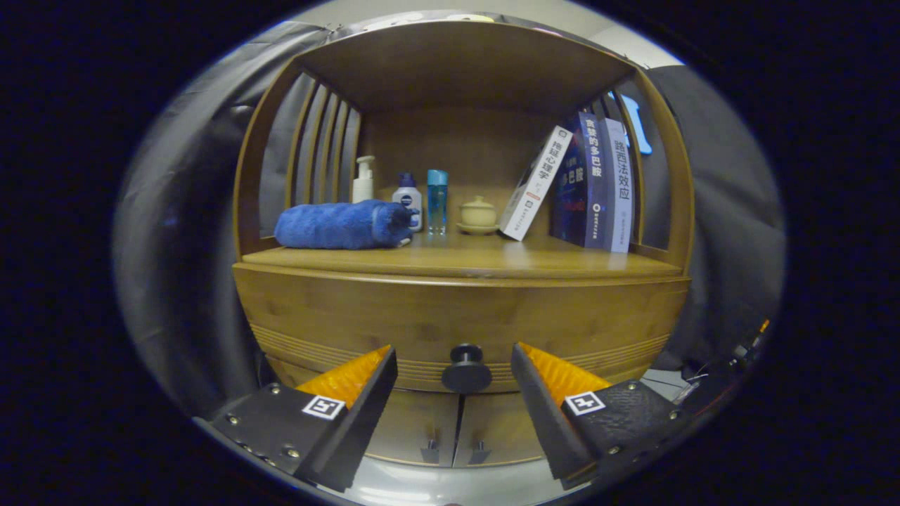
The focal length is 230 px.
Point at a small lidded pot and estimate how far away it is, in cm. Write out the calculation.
Position in the image: (478, 213)
Edge pixels: (460, 215), (496, 215)
Size in pixels = 496 - 460 = 36 px
Real size ≈ 6.5 cm
Depth = focal length · real size / size in pixels = 230 · 6.5 / 36 = 41.5 cm
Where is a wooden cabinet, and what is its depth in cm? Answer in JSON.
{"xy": [463, 309], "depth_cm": 17.3}
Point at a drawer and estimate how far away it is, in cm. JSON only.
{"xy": [394, 319], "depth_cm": 17.6}
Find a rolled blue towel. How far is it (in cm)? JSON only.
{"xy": [342, 225], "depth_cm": 23.0}
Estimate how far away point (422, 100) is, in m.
0.398
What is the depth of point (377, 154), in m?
0.473
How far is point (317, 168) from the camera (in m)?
0.325
